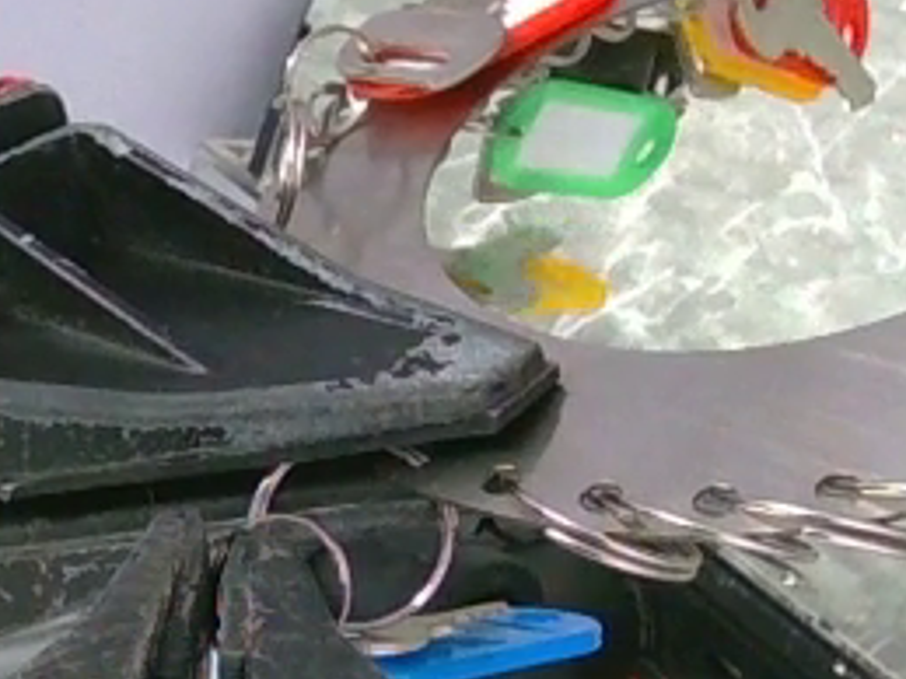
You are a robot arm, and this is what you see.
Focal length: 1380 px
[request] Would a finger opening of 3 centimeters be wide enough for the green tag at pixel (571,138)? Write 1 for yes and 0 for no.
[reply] 1
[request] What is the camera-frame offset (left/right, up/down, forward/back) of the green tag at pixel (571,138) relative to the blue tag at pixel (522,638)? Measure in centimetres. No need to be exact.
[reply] 2 to the right; 7 up; 6 forward
